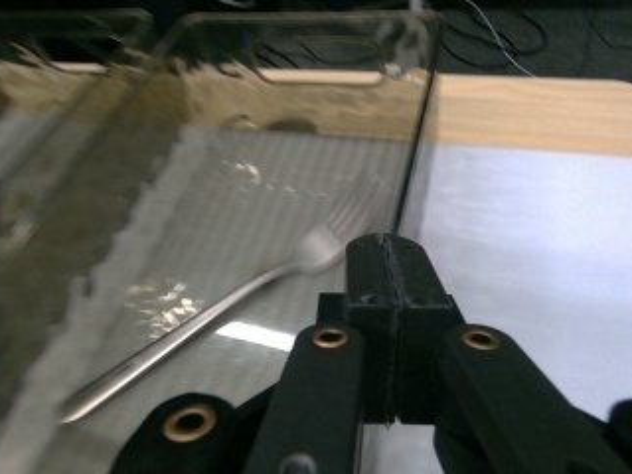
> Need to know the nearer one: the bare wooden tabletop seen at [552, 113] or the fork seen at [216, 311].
the fork
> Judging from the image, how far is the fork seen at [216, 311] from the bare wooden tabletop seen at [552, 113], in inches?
around 9.7 in
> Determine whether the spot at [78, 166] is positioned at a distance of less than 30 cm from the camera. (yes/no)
yes
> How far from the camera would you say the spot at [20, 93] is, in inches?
around 14.0 in
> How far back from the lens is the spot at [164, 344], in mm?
around 221 mm
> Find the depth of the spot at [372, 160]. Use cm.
around 27.1 cm
